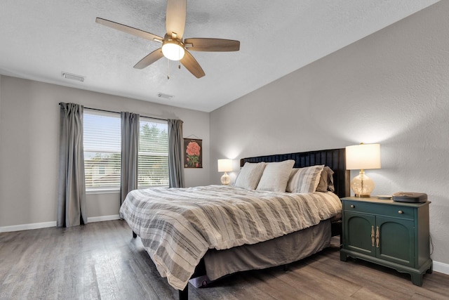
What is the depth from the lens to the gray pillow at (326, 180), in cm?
287.7
